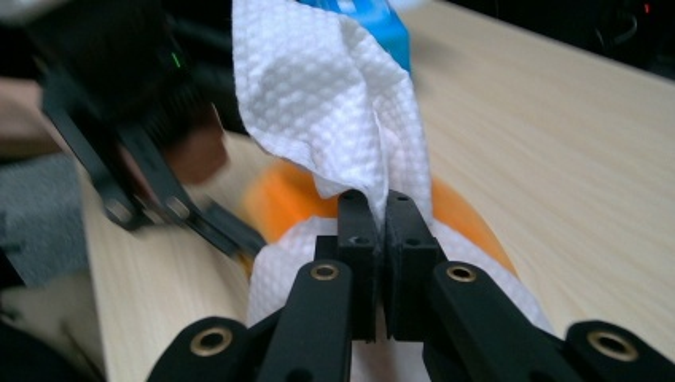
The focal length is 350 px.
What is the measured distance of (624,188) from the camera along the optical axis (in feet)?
0.920

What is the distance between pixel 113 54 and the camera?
14.8 centimetres

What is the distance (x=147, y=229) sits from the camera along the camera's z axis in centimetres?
26.6

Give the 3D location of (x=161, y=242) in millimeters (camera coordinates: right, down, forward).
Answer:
(-131, 39, 257)

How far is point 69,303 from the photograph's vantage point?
305 mm

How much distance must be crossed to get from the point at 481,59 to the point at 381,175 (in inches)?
16.87

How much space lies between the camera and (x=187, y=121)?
19.1 cm

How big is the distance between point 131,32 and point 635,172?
37.8 cm

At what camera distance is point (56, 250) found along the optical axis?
41.81 inches

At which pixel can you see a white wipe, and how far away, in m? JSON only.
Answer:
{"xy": [335, 120], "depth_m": 0.096}

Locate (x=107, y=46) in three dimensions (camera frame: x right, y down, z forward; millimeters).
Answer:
(-95, -59, 141)

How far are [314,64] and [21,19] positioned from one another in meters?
0.105

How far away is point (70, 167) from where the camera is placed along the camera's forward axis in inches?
52.51

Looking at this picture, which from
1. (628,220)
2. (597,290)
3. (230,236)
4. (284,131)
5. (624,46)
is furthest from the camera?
(624,46)

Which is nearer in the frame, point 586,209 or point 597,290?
point 597,290

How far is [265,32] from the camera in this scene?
9.5 centimetres

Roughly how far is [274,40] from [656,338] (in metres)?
0.258

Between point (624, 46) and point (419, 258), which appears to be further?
point (624, 46)
